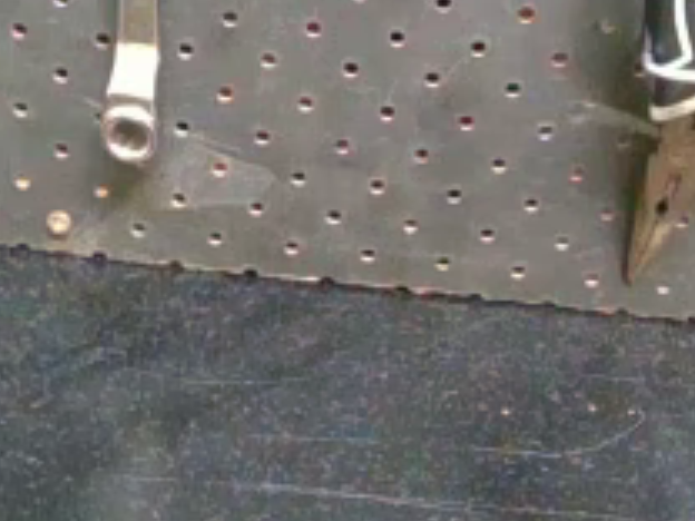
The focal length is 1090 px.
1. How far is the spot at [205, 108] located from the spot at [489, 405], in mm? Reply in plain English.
The distance separating the spot at [205, 108] and the spot at [489, 405] is roughly 130 mm.
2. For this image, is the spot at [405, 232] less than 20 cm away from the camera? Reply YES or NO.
NO.
